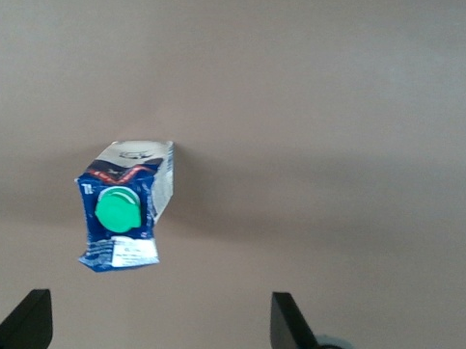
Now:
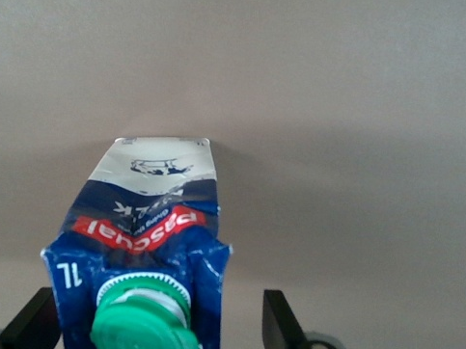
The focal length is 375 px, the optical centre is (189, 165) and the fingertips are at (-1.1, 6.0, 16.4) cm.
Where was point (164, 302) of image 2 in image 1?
[126, 197]
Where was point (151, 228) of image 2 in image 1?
[125, 175]
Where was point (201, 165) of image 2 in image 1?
[159, 153]
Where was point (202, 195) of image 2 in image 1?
[152, 163]
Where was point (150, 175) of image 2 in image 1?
[129, 159]
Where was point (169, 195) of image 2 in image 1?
[137, 164]
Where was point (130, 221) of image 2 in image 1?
[116, 175]
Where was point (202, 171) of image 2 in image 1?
[158, 155]
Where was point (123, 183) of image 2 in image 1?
[114, 162]
